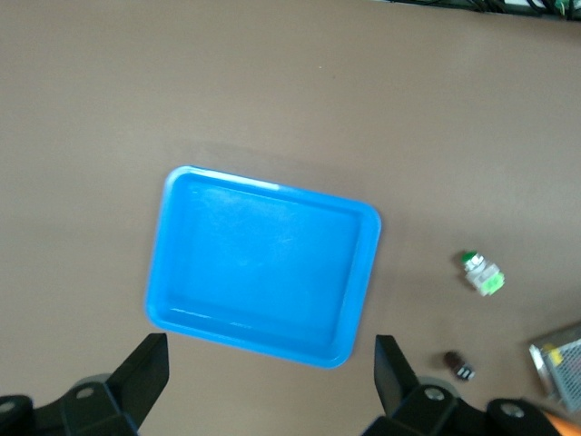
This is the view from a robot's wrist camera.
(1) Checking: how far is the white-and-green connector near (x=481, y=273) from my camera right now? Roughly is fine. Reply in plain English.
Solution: The range from the camera to the white-and-green connector near (x=481, y=273) is 21 inches.
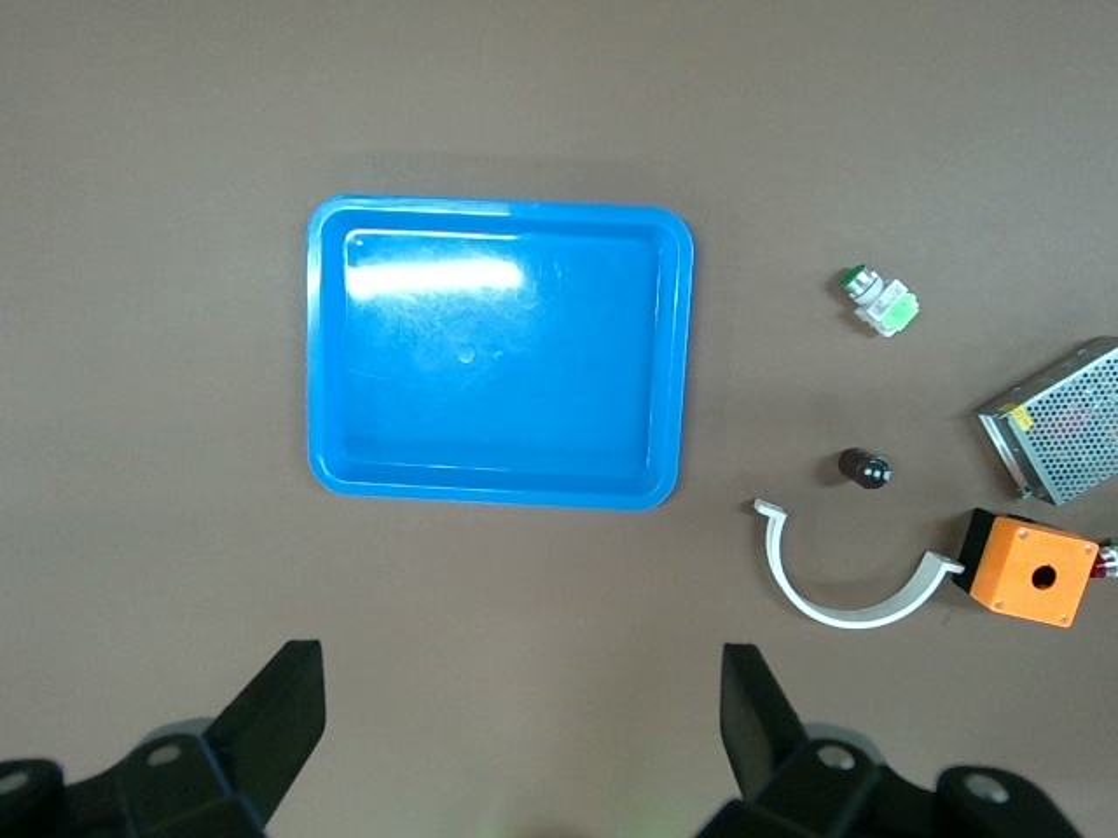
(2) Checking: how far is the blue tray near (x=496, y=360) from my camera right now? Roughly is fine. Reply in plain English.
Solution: The range from the camera to the blue tray near (x=496, y=360) is 25 inches.
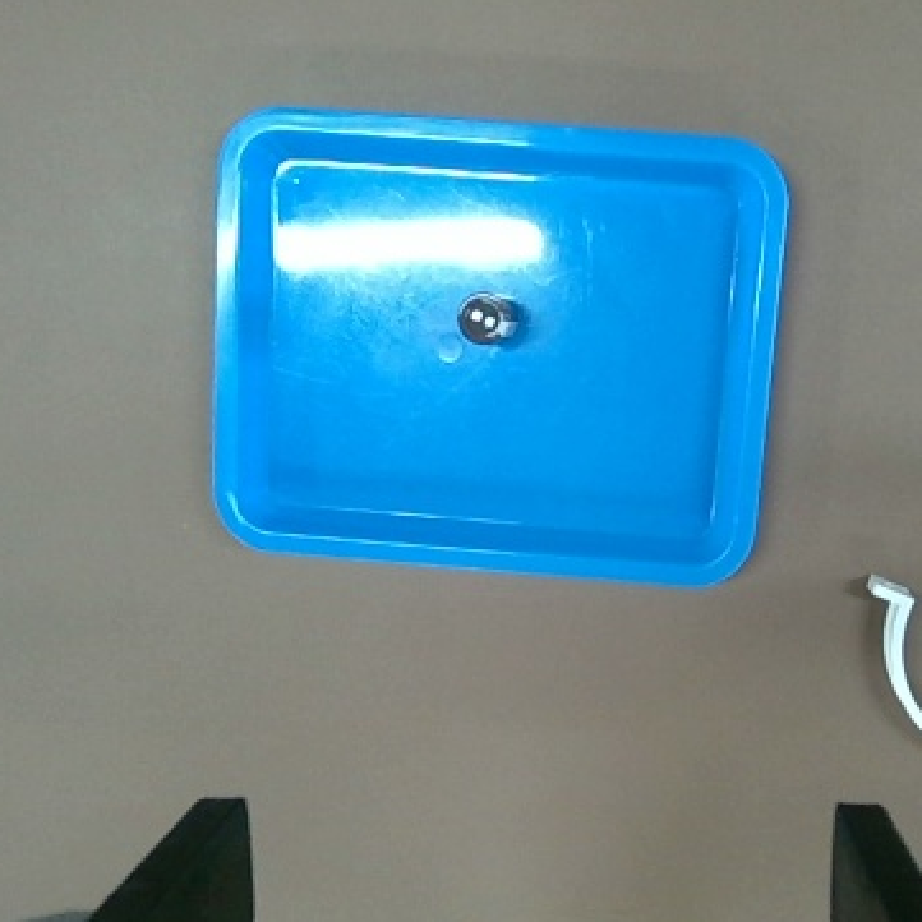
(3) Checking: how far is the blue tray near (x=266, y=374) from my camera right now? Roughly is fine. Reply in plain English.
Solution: The range from the camera to the blue tray near (x=266, y=374) is 24 inches.
